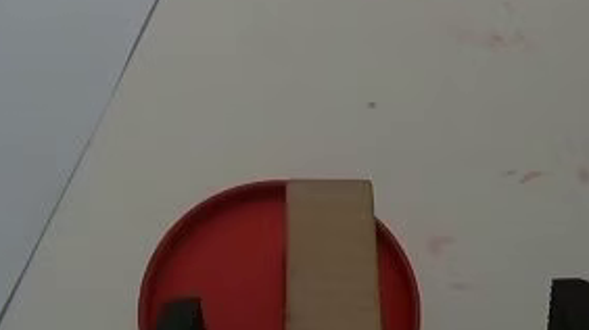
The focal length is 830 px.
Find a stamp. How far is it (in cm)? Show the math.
Pixel: (331, 310)
Edges: (287, 313), (381, 313)
Span in the image = 381 - 287 = 94 px
Real span ≈ 1.9 cm
Distance = focal length * real span / span in the image = 830 * 1.9 / 94 = 16.8 cm
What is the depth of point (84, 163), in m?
0.211
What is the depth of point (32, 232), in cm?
19.8
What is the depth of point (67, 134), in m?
0.216
